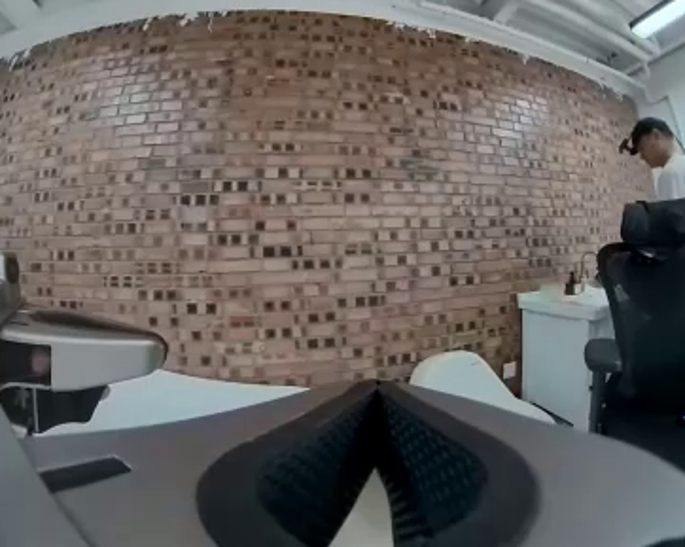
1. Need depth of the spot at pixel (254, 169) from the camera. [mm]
Roughly 1281 mm.
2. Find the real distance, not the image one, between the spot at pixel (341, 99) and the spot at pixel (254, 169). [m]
roughly 0.57 m
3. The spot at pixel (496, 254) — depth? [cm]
It's roughly 145 cm from the lens.
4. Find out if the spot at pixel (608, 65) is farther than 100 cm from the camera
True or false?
true
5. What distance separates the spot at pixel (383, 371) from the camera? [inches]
It's 55 in away.
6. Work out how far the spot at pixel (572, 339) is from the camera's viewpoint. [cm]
I'd estimate 111 cm.
